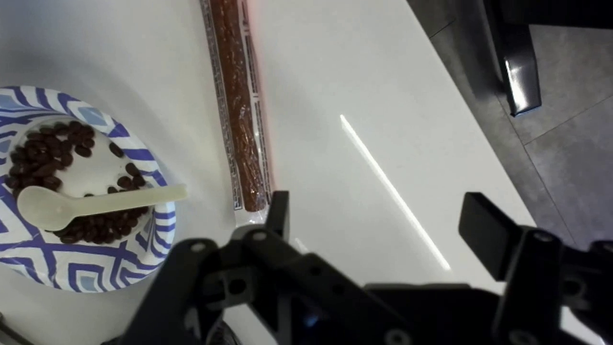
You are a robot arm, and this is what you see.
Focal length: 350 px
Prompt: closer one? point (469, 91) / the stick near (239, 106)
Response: the stick near (239, 106)

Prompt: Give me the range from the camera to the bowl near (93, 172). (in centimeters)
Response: 25.4 centimeters

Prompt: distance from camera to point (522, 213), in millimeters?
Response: 254 millimeters

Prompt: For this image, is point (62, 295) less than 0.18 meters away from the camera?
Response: no

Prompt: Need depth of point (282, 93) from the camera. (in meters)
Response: 0.226 meters

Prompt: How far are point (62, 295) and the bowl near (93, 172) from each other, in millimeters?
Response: 136 millimeters

